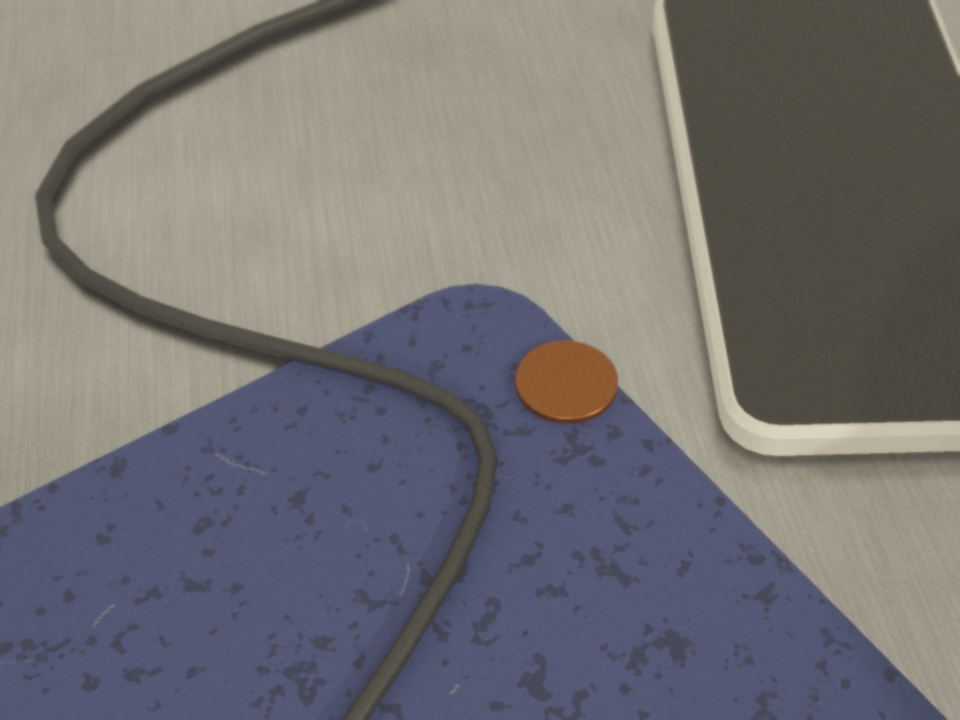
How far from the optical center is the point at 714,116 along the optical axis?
31.3 centimetres

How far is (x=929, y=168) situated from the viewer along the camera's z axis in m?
0.30

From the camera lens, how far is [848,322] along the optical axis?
0.27 meters

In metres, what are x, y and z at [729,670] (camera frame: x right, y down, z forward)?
(0.041, 0.052, 0.232)

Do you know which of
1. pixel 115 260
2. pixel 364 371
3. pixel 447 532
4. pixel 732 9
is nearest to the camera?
pixel 447 532

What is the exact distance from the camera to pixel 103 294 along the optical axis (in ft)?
0.95

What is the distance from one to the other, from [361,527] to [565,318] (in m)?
0.06

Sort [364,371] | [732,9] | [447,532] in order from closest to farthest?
[447,532]
[364,371]
[732,9]

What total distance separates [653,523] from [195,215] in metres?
0.12

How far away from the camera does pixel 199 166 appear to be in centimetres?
31.8

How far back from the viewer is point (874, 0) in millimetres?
341

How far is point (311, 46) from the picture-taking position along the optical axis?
1.137 feet

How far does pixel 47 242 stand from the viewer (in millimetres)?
297

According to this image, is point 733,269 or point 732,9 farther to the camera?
point 732,9

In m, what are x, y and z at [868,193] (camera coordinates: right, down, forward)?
(0.082, -0.035, 0.296)

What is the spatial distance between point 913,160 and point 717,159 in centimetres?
4.2

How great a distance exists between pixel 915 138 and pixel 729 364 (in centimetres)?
8.1

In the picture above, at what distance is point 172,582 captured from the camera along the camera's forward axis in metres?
0.24

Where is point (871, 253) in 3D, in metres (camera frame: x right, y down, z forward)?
(0.080, -0.022, 0.284)

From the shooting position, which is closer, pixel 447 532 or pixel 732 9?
pixel 447 532

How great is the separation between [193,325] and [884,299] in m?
0.14

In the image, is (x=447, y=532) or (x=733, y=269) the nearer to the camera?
(x=447, y=532)
